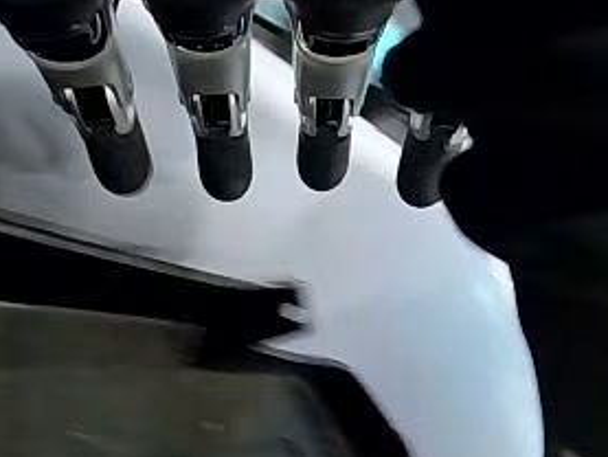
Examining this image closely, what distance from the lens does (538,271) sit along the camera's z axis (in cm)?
6.6

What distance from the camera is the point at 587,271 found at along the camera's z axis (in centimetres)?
6.3

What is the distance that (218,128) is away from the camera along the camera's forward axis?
162 millimetres

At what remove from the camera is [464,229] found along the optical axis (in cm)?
7.1

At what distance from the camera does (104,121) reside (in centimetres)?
14.2

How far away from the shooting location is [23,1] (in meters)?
0.09

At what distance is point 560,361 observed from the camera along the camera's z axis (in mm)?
70

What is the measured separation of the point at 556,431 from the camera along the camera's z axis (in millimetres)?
74

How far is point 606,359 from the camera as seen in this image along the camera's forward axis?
6.6 cm
